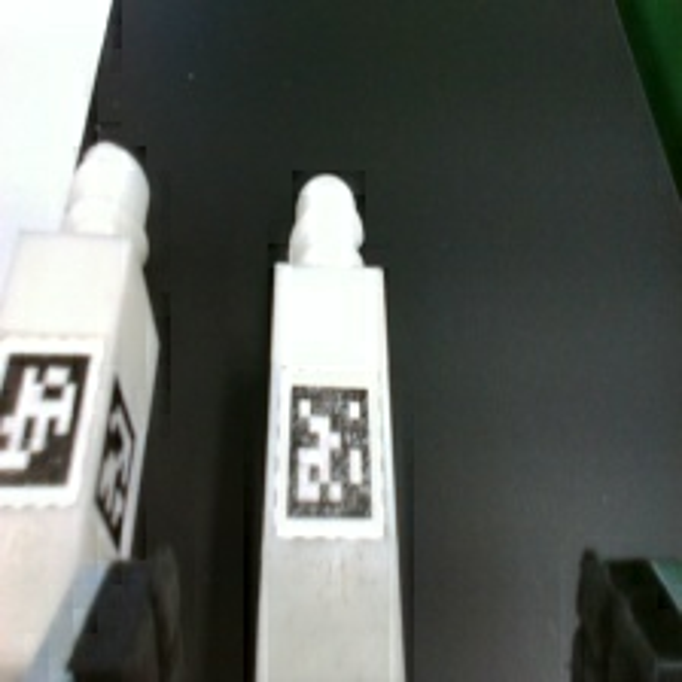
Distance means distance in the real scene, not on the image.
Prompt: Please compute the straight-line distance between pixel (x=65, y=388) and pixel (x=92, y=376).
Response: Around 6 mm, point to point.

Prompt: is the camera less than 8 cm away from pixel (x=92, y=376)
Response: no

